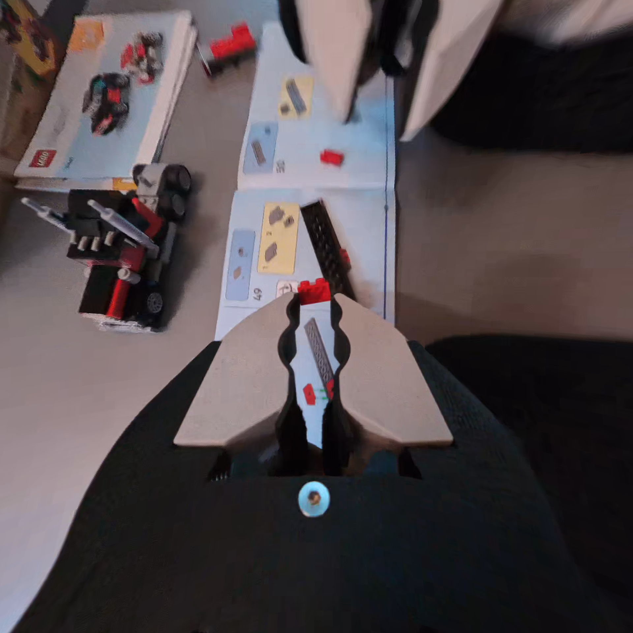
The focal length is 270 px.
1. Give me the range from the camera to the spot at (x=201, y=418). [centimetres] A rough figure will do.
About 7cm.
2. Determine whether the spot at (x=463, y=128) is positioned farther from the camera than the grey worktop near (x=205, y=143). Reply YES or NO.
NO
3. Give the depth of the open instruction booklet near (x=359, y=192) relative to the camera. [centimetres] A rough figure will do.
21cm, roughly.
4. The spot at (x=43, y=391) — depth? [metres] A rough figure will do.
Roughly 0.19m from the viewpoint.
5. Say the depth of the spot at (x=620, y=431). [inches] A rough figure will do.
Around 5in.
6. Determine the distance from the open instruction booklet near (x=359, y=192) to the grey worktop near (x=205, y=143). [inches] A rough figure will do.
Roughly 6in in a straight line.
